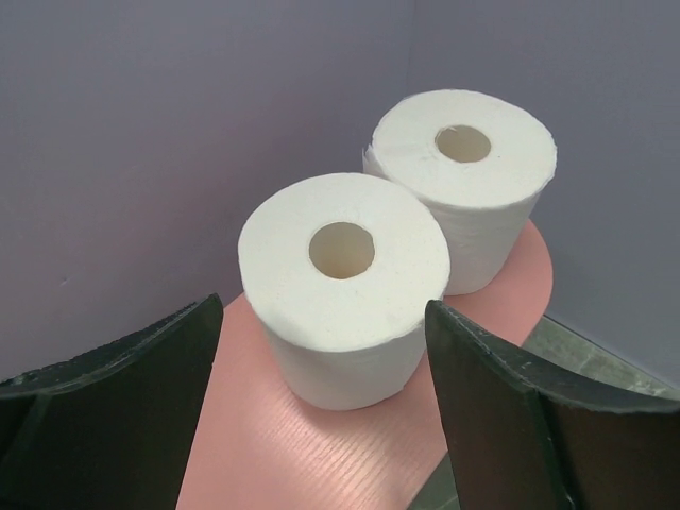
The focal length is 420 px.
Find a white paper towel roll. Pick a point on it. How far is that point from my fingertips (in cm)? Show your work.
Where the fingertips would meet: at (322, 307), depth: about 14.9 cm
White paper towel roll: at (343, 254), depth: about 23.3 cm
Forward = object depth - fingertip depth = 23.3 - 14.9 = 8.4 cm
Right of the fingertips: about 0.9 cm
Down from the fingertips: about -1.9 cm
Straight-line distance = sqrt(forward^2 + right^2 + down^2) = sqrt(8.4^2 + 0.9^2 + (-1.9)^2) = 8.7 cm
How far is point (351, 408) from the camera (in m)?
0.260
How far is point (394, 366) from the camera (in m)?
0.217
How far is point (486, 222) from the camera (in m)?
0.238
